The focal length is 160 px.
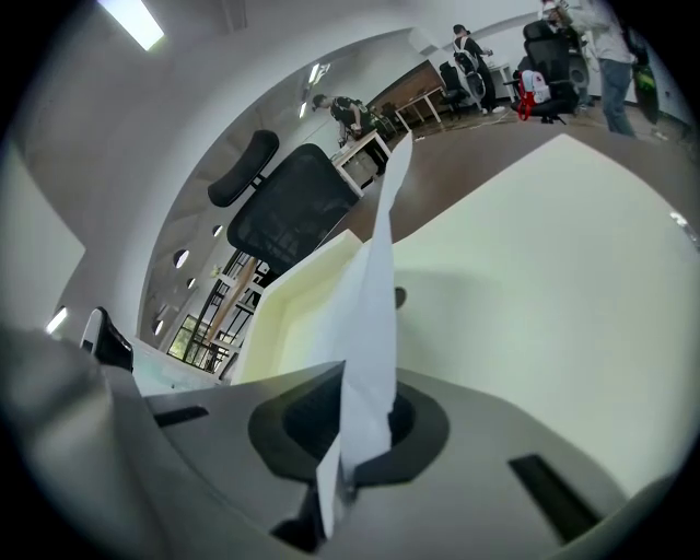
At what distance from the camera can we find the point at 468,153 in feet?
0.670

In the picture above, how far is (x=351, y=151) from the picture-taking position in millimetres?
1799

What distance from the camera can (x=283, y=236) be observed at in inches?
24.31

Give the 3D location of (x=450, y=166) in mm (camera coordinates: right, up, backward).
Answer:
(161, 189, -220)

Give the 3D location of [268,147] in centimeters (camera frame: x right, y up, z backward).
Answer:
(-32.2, 50.7, -48.5)

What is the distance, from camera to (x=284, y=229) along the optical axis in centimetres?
61.2

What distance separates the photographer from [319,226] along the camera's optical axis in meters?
0.645

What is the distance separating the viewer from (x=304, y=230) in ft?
2.082

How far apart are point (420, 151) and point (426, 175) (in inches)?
5.73

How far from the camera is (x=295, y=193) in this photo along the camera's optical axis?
1.930ft

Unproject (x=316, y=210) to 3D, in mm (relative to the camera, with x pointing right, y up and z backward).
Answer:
(-148, 281, -626)

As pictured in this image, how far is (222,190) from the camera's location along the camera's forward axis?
1.614 feet

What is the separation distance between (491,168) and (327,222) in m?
0.576

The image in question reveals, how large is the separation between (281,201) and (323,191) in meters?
0.170

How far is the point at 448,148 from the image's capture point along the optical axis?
0.251 m

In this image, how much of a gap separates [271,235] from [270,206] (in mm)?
117

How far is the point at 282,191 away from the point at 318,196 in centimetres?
14.4
